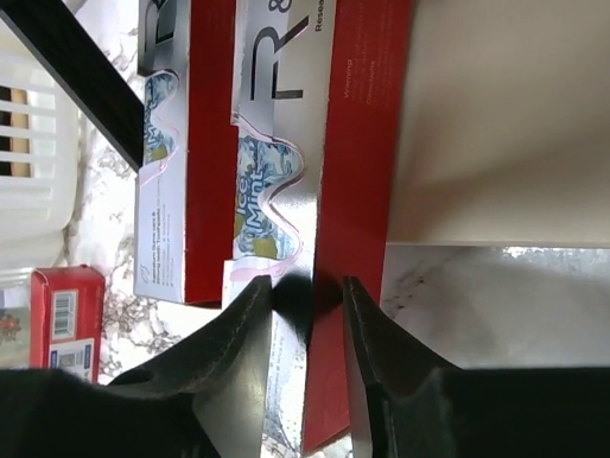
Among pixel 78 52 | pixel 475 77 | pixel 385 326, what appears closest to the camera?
pixel 385 326

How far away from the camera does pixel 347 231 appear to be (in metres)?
0.144

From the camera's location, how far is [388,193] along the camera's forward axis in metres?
0.158

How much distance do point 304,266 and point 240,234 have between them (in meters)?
0.032

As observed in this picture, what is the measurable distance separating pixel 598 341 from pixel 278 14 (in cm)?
14.5

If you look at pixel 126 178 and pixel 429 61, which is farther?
pixel 126 178

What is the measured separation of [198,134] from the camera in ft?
0.616

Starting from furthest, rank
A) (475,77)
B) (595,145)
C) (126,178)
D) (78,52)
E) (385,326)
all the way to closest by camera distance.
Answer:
(126,178) > (78,52) > (475,77) > (595,145) > (385,326)

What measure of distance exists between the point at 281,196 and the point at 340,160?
0.84 inches

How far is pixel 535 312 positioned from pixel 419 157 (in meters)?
0.067

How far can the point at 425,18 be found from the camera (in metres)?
0.154

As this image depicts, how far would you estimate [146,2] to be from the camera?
8.33 inches

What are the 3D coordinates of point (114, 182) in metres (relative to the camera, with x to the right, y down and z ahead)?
(-0.166, -0.041, 0.413)

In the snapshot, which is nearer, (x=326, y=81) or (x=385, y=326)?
(x=385, y=326)

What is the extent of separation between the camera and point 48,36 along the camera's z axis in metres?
0.221

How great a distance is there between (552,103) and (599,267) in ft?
0.181

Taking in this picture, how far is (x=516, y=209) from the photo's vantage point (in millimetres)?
134

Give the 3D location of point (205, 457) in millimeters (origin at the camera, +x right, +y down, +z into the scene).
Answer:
(-14, 32, 66)

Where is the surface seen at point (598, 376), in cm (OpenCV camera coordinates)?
(2.1, 1.1, 3.2)

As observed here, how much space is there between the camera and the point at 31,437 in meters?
0.034

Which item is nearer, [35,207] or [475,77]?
[475,77]

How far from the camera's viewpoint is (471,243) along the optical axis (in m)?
0.146

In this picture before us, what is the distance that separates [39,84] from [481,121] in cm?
42.5
